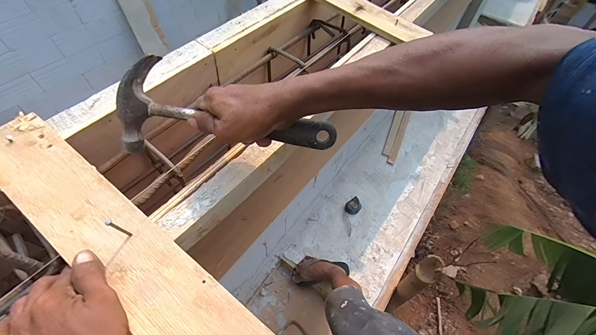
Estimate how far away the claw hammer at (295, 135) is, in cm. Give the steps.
Opposite edges: (120, 136), (336, 131)
True size parallel to the image plane: about 25.3 cm
Apparent size = sqrt((336 - 120)^2 + (136 - 131)^2) = 216 px
Focal length: about 280 px
Distance = focal length * true size / apparent size = 280 * 25.3 / 216 = 32.8 cm
